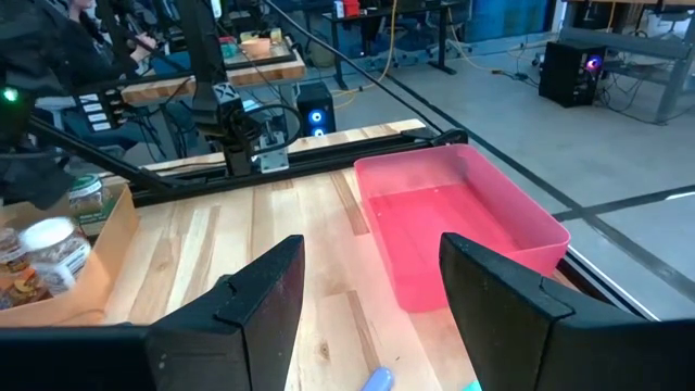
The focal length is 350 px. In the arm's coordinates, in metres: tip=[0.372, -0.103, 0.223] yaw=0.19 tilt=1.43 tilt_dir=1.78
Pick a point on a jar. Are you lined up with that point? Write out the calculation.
Jar: pixel (57, 246)
Where the gripper would land if it went straight down: below the picture
Offset right in the picture ≈ -0.350 m
Offset up in the picture ≈ 0.224 m
Picture right, in the arm's axes = (cos(yaw), sin(yaw)) = (cos(0.19), sin(0.19)) = (0.982, 0.189)
Picture up, in the arm's axes = (-sin(yaw), cos(yaw)) = (-0.189, 0.982)
Move = offset right × picture right + offset up × picture up = -0.350 × (0.982, 0.189) + 0.224 × (-0.189, 0.982) = (-0.386, 0.154) m
New position = tip + move = (0.372, -0.103) + (-0.386, 0.154) = (-0.014, 0.051) m
Distance to move = √((-0.386)² + 0.154²) = 0.416 m
Lined up (within 0.02 m)? 0.416 ≥ 0.02, so no
